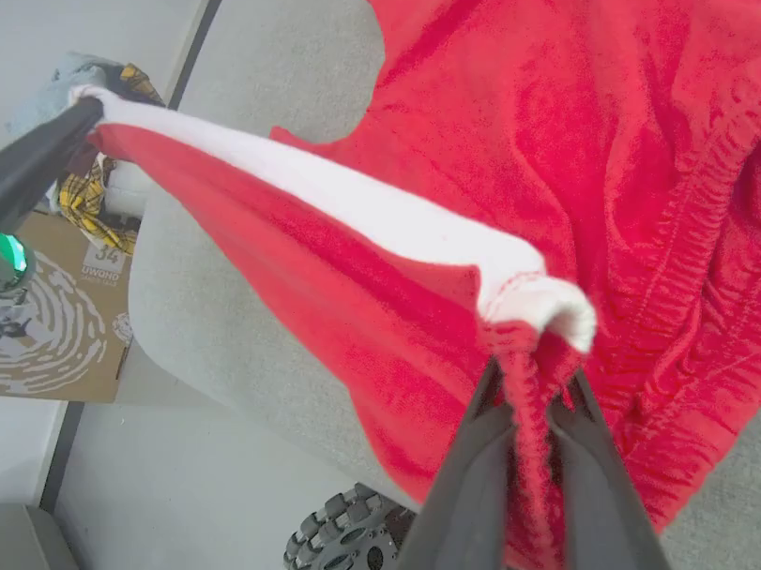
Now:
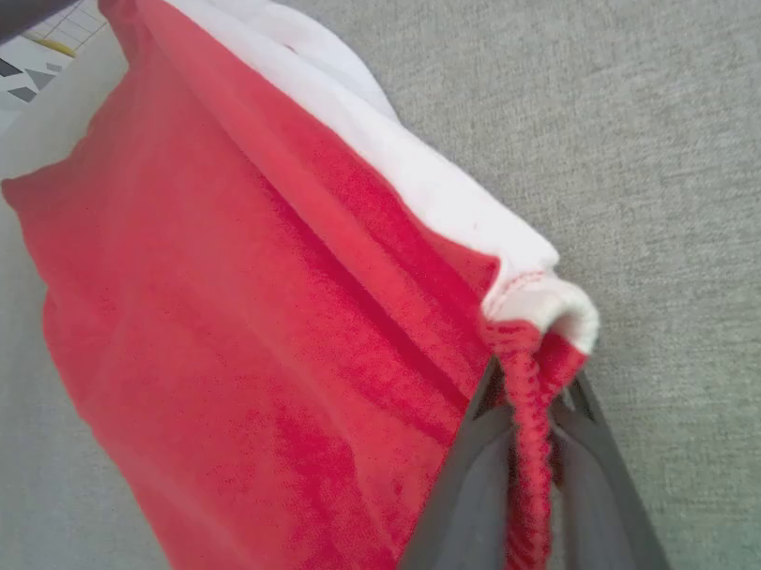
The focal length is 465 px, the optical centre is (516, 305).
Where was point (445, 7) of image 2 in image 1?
out of view
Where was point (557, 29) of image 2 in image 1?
out of view
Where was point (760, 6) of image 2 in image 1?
out of view
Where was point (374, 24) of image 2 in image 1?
out of view
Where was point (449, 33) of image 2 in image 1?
out of view
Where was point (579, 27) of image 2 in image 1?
out of view
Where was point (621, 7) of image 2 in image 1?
out of view
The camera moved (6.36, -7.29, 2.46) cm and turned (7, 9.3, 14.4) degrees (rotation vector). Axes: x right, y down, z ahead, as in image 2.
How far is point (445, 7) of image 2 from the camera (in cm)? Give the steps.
Match in image 1: out of view, so can't triangulate
Estimated depth: about 15.0 cm
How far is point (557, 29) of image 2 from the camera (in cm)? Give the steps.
Match in image 1: out of view, so can't triangulate
Estimated depth: about 12.9 cm
